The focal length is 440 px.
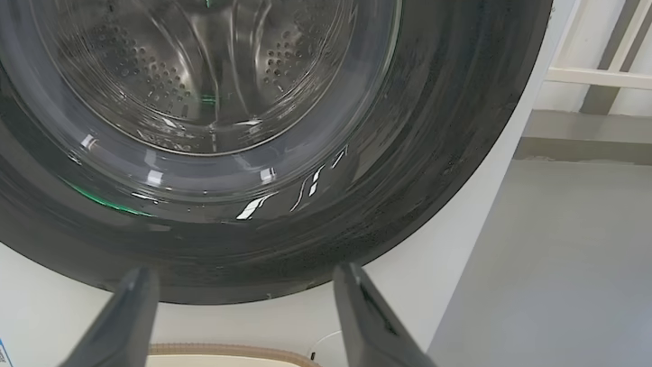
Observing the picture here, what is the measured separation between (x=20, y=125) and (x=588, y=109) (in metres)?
1.700

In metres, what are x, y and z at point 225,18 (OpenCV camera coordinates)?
(-0.081, -0.134, 0.361)

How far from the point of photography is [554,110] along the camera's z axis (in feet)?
5.244

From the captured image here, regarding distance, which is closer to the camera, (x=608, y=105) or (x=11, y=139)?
(x=11, y=139)

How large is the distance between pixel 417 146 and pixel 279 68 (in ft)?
0.434

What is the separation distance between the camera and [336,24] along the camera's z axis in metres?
0.362

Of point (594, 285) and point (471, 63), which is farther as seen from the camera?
point (594, 285)

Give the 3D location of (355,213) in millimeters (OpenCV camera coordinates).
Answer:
(25, 26, 389)

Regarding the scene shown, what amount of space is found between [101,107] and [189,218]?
123 millimetres

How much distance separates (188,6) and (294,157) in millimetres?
153

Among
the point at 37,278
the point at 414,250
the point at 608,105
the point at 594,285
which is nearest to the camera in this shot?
the point at 37,278

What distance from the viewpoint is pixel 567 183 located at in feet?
4.206

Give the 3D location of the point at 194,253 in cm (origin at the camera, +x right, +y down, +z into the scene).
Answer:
(-11.6, 6.3, 38.5)

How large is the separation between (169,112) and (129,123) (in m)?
0.036

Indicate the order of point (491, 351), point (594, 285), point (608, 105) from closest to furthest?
point (491, 351), point (594, 285), point (608, 105)

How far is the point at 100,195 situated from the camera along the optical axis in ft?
1.167

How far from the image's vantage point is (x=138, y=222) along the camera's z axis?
1.196ft

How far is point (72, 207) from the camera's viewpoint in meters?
0.345

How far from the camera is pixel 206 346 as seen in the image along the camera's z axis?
46.4 centimetres

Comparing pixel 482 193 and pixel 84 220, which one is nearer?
pixel 84 220

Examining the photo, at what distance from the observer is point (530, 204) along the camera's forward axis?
3.784 ft

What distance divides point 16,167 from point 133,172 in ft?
0.305

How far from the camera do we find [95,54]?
348mm
